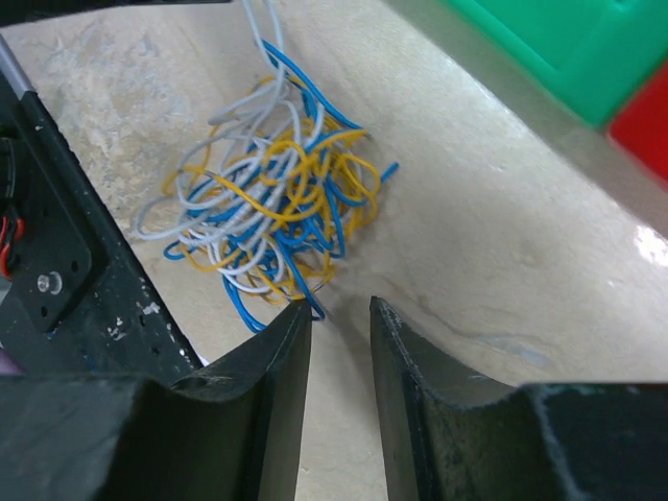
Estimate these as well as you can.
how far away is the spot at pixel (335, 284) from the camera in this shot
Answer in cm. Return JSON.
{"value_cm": 16.4}

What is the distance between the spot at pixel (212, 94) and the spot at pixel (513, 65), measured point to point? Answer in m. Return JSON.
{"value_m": 0.129}

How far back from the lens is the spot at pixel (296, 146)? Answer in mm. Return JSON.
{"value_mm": 144}

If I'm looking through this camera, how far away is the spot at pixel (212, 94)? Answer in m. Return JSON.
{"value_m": 0.189}

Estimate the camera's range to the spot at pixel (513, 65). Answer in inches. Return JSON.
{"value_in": 5.2}

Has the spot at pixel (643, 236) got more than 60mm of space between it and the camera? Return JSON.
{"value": true}

